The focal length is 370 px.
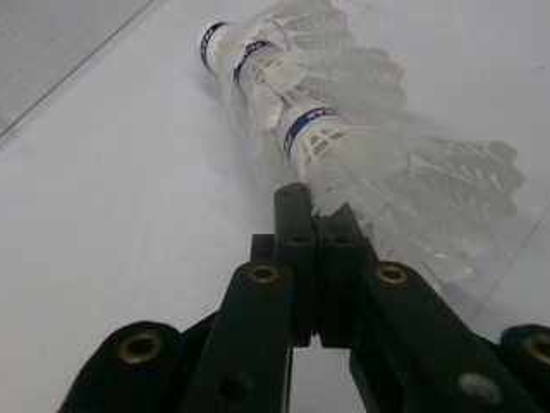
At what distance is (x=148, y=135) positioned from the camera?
195 millimetres

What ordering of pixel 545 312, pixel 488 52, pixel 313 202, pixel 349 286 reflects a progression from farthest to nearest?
pixel 488 52
pixel 545 312
pixel 313 202
pixel 349 286

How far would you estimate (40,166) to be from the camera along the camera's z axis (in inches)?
7.99

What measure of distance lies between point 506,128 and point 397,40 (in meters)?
0.068

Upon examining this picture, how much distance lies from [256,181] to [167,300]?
0.209 ft

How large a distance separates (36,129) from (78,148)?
0.119ft

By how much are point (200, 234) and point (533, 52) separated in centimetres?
16.9

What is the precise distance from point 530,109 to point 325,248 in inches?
5.16

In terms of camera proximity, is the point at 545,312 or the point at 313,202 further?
the point at 545,312

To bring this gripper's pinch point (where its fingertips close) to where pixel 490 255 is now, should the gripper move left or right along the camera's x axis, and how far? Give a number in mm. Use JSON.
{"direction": "right", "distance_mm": 65}

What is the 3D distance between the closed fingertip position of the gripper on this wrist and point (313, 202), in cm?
1.6

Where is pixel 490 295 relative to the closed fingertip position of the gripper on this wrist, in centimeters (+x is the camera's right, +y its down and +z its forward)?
(6.6, 2.4, 1.7)

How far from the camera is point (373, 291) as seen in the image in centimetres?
6.8

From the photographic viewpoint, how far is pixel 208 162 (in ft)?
0.588

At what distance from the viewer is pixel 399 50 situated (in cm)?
18.2

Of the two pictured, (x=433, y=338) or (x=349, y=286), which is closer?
(x=433, y=338)

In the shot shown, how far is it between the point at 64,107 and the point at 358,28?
0.172 metres

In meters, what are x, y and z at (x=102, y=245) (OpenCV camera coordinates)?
(-0.081, 0.018, 0.174)

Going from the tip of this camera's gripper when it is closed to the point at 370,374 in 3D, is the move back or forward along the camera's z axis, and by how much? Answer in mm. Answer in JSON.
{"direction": "back", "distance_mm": 44}

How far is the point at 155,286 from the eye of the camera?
160 millimetres

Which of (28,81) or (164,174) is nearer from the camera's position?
(164,174)

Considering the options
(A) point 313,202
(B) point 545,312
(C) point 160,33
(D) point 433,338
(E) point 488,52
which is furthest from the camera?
(C) point 160,33

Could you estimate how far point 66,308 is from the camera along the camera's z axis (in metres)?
0.165

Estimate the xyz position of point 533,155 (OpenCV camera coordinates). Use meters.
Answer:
(0.102, -0.020, 0.146)

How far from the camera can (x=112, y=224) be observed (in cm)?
17.7

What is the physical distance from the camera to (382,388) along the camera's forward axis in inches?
2.50

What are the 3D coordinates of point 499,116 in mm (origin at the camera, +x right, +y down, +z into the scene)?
(95, -38, 157)
